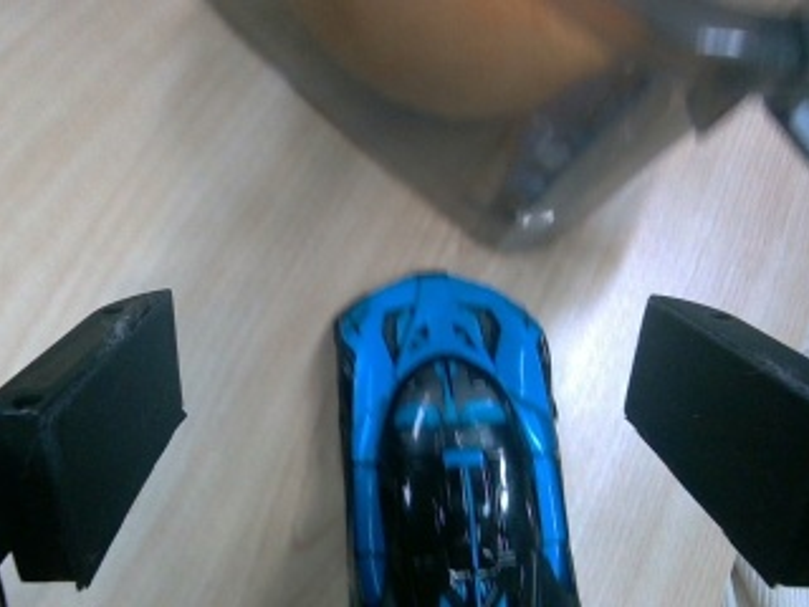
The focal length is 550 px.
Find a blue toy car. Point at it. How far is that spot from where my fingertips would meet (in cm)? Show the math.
Where the fingertips would meet: pixel (400, 340), depth ≈ 11.4 cm
Blue toy car: pixel (456, 512), depth ≈ 15.3 cm
Ahead = object depth - fingertip depth = 15.3 - 11.4 = 3.9 cm
Right of the fingertips ≈ 1.9 cm
Down from the fingertips ≈ 5.1 cm
Total distance = √(ahead² + right² + down²) = √(3.9² + 1.9² + 5.1²) = 6.7 cm
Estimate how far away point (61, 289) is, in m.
0.199
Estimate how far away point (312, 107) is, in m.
0.225
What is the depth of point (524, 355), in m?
0.172
